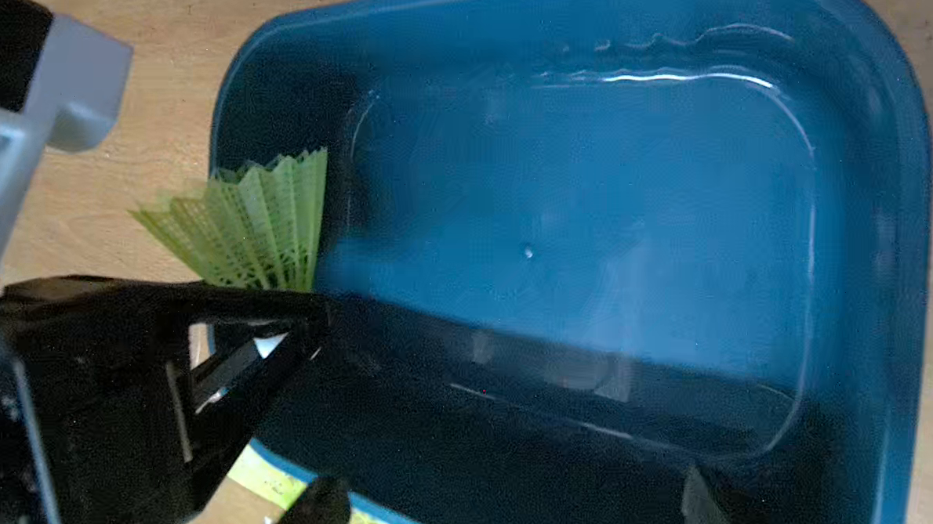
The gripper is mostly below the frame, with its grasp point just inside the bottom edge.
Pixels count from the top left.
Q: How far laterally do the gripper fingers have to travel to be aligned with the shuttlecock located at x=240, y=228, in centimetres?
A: Left by 9.6 cm
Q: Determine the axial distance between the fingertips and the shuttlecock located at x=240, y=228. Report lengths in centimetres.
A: 10.6 cm
